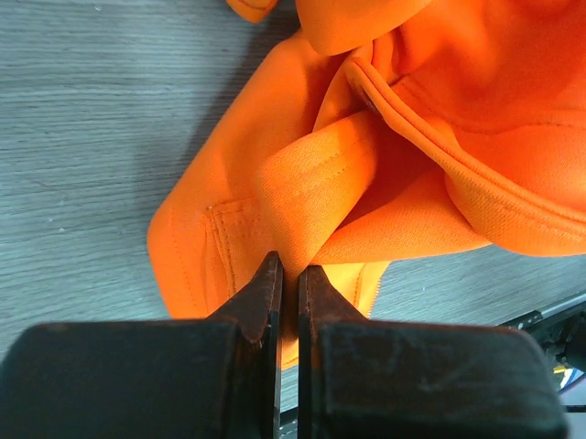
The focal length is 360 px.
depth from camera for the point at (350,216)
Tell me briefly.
The point at (350,216) is at a depth of 13.9cm.
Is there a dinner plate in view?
No, there is no dinner plate in view.
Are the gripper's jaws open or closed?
Closed on some fabric
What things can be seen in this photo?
An orange garment, a grey wood-grain surface, black gripper jaws and some dark items at the right edge.
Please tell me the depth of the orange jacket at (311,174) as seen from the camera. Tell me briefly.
Looking through the camera, the orange jacket at (311,174) is about 12.4cm away.
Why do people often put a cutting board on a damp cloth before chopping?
The damp cloth keeps the board from sliding around.
